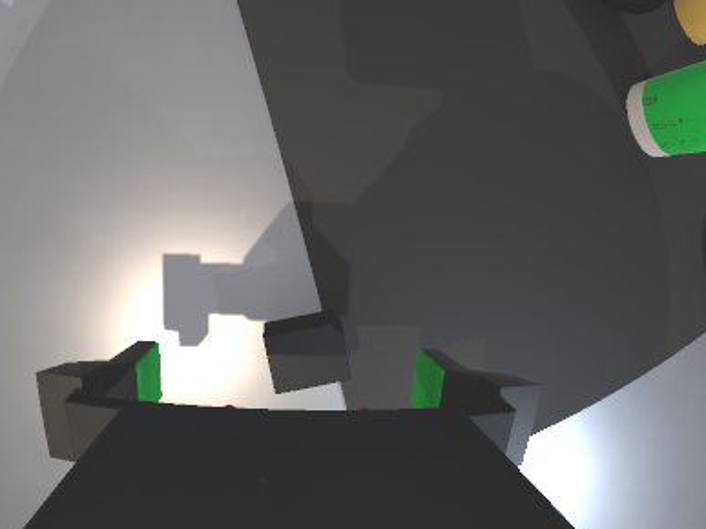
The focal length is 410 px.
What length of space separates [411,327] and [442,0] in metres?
0.18

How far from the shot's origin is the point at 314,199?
7.36 inches

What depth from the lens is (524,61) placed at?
0.20 m

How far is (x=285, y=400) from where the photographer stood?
0.20 metres

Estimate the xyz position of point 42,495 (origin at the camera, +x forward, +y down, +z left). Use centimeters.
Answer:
(17.2, 14.5, 18.6)

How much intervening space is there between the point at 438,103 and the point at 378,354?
0.13 m

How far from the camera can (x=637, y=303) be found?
0.23 metres

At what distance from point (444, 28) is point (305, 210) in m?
0.12

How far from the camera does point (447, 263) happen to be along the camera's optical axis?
202mm

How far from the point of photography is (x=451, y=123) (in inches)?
7.74

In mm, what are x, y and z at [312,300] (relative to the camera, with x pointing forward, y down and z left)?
(193, 17, 19)

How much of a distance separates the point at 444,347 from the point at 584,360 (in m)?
0.10

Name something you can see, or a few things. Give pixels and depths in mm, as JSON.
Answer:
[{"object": "bottle", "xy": [695, 115], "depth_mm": 168}, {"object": "block", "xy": [305, 351], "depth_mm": 166}]

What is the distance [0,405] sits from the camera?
0.536ft

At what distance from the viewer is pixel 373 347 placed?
199 mm
